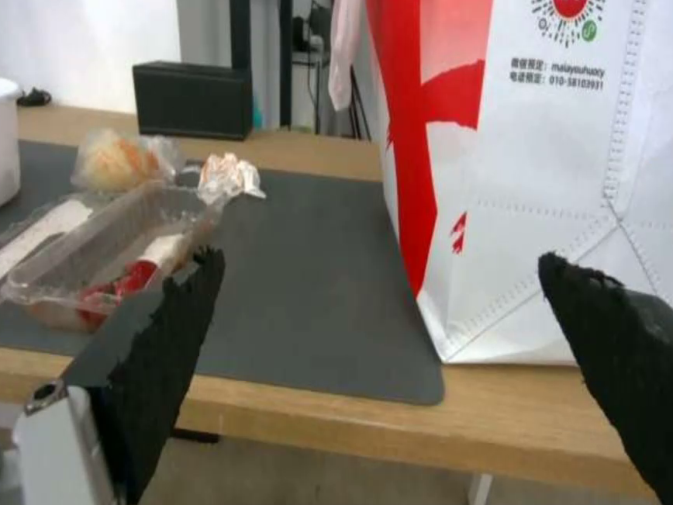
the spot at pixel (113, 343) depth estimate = 84 mm
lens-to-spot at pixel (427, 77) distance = 260 mm
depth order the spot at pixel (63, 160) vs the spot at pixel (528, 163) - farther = the spot at pixel (63, 160)
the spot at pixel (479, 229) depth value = 253 mm
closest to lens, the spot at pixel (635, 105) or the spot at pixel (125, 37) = the spot at pixel (635, 105)
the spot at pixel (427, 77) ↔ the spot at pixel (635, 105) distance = 129 mm
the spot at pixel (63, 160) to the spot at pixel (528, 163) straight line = 655 mm
